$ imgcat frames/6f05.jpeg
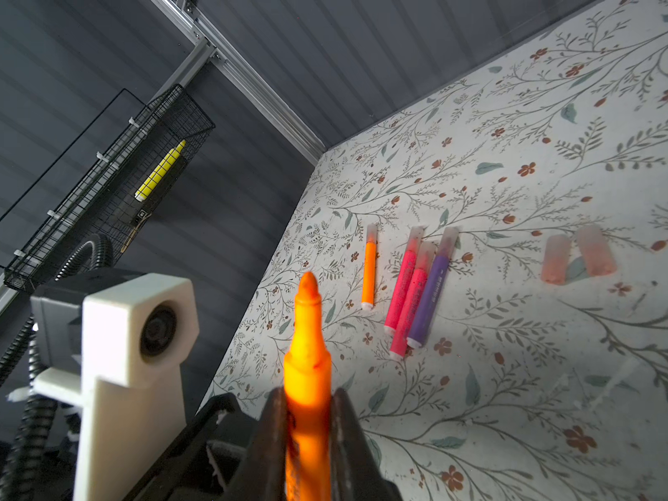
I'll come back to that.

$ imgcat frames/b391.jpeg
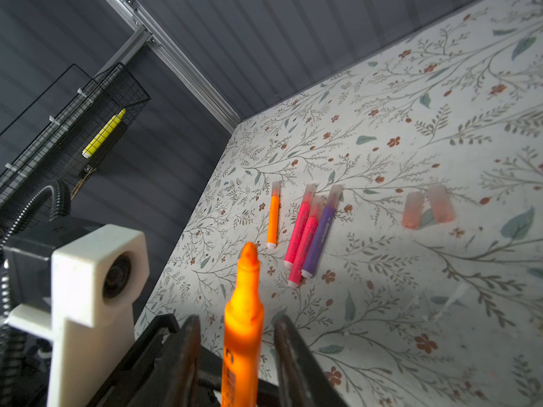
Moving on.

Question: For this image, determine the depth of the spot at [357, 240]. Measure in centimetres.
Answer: 30.3 cm

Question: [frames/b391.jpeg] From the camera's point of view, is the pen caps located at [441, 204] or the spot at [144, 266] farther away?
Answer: the pen caps located at [441, 204]

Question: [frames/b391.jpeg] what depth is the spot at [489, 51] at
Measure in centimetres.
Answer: 33.4 cm

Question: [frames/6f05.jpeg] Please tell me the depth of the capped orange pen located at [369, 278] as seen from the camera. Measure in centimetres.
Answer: 38.4 cm

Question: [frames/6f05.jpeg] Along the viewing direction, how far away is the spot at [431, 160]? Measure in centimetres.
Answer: 44.0 cm

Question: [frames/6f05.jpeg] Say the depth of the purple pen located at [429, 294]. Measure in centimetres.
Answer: 30.7 cm

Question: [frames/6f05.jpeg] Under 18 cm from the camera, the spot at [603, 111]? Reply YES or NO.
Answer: NO

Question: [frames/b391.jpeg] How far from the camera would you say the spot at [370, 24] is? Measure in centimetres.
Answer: 49.0 cm

